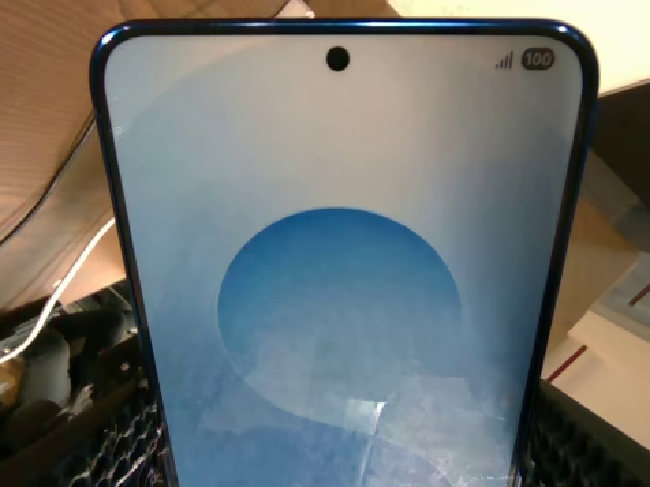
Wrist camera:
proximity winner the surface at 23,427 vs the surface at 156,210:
the surface at 156,210
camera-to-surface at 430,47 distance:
2.6 in
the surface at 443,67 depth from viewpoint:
2.6 in
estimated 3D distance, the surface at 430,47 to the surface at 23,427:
20.9 in
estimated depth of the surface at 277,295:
3.2 in
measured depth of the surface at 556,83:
2.6 in
